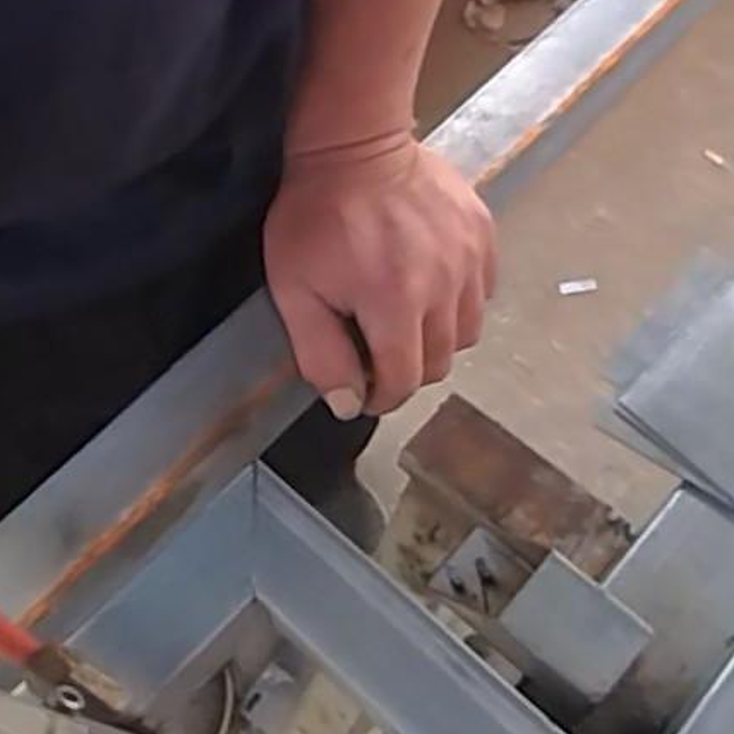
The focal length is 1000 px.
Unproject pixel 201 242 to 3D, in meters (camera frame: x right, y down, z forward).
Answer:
(-0.089, -0.067, 0.543)

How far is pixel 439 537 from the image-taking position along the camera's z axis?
58.3 cm

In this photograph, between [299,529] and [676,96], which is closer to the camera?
[299,529]

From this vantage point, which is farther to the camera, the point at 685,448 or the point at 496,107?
the point at 496,107

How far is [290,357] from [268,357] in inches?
0.40

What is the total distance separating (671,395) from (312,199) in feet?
0.643

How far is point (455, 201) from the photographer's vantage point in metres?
0.460

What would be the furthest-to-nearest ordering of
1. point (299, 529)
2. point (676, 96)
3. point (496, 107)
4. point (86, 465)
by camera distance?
point (676, 96), point (496, 107), point (86, 465), point (299, 529)

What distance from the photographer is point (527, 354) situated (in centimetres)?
140.3

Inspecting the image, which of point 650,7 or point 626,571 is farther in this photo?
point 650,7

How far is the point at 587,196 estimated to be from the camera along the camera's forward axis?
150.9 centimetres

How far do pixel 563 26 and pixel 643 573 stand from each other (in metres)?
0.300

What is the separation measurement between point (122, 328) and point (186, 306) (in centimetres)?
3.7

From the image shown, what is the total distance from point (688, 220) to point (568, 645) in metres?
1.244

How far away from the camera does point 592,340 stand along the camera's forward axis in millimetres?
1405

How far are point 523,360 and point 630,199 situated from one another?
328mm

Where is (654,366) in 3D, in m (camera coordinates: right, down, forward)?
(0.141, 0.000, 0.486)

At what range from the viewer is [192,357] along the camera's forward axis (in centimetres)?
45.2

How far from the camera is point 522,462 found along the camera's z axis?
548mm

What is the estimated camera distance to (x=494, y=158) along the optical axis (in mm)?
509

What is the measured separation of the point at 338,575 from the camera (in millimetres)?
379

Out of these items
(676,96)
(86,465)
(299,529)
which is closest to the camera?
(299,529)

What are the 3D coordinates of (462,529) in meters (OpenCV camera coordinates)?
(0.055, 0.093, 0.569)
